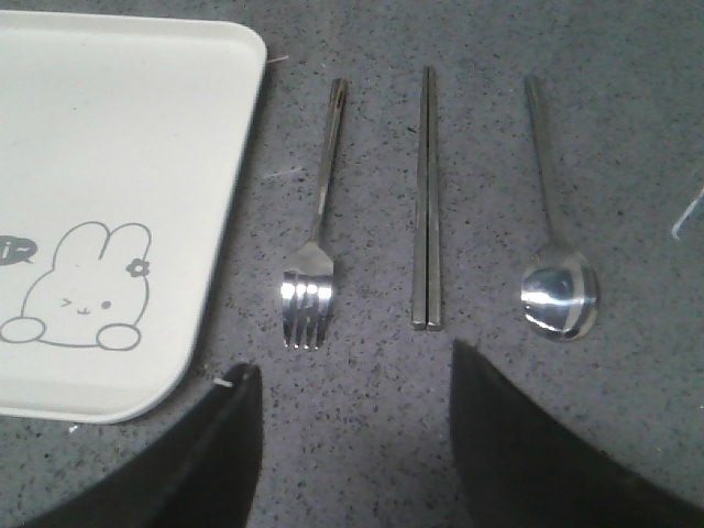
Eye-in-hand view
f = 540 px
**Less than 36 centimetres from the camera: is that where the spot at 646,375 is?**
Yes.

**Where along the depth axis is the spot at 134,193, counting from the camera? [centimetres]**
30.2 centimetres.

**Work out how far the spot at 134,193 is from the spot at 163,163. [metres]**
0.025 metres.

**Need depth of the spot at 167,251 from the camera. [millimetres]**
281 millimetres.

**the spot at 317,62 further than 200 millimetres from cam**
Yes.

